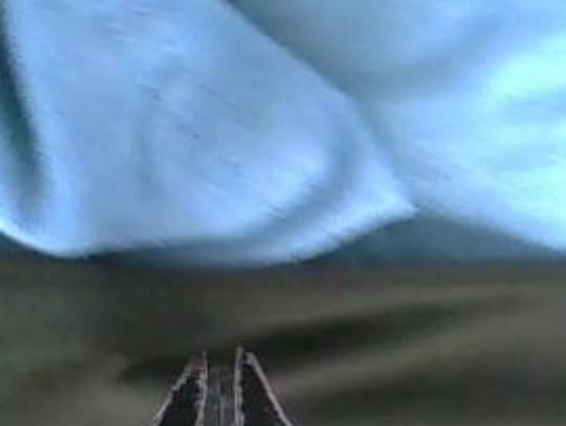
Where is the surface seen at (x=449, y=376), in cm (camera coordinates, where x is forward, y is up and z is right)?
(16.6, -3.3, 3.3)

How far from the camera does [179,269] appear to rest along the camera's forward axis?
126 millimetres

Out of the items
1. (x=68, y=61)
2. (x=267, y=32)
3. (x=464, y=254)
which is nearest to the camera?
(x=68, y=61)

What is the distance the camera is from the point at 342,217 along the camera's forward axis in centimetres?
11.5

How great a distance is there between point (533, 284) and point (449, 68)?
5.1cm

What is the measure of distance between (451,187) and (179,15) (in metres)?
0.051

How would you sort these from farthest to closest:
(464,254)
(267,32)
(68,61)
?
(464,254) → (267,32) → (68,61)

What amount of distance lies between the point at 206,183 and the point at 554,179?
2.25 inches

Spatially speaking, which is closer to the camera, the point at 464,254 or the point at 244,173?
the point at 244,173

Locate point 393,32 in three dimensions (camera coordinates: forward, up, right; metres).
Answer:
(0.119, 0.025, 0.015)

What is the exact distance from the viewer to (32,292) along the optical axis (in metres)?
0.122

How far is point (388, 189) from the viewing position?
0.115 metres

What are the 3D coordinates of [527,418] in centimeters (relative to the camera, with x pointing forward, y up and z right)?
(17.4, -4.3, 5.1)

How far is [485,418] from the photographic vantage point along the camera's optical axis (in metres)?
0.172

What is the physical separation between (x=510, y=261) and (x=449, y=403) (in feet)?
0.122

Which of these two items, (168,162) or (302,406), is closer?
(168,162)

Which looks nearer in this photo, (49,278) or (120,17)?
(120,17)

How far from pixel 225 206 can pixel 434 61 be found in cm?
3.8

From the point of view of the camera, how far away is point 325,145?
111mm

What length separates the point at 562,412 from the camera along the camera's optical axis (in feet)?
0.574

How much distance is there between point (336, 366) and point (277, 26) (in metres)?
0.070

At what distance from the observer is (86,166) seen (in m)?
0.102

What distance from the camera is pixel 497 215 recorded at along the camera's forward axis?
0.440 ft
